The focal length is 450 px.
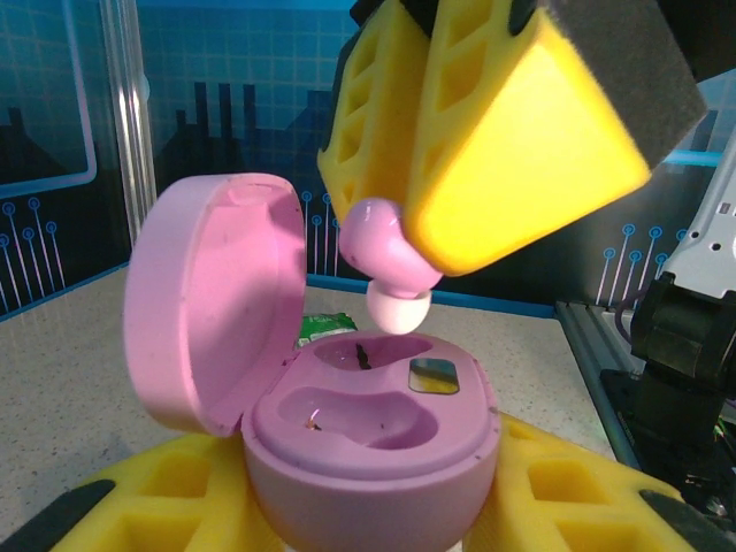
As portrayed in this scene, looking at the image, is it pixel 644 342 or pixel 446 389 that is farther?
pixel 644 342

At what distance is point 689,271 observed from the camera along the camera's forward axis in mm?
351

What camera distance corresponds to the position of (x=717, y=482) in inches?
13.77

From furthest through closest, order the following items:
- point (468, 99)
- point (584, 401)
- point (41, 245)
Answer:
point (41, 245) > point (584, 401) > point (468, 99)

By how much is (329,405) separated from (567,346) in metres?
0.570

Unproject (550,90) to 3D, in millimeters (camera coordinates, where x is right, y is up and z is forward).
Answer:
(26, 27, 64)

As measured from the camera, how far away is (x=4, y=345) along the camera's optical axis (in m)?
0.505

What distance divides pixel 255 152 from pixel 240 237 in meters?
0.710

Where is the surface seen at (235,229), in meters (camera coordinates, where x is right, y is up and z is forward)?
(-0.023, 0.008, 0.079)

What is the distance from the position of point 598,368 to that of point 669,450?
0.148 metres

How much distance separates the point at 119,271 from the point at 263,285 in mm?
750

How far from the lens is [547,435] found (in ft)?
0.248

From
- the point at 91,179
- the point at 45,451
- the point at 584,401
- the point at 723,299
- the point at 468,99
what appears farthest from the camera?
the point at 91,179

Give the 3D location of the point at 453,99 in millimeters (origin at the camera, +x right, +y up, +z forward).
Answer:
(15, 31, 78)

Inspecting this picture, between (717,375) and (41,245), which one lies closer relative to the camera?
(717,375)

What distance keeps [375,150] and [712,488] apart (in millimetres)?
416

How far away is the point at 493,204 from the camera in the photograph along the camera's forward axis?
72 millimetres

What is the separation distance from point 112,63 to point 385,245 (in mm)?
828

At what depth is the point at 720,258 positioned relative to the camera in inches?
13.20

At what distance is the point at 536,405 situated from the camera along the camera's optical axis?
45.2 centimetres

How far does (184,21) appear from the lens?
2.281ft

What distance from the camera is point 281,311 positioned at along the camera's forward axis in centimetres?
9.9

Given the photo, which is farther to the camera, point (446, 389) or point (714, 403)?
point (714, 403)
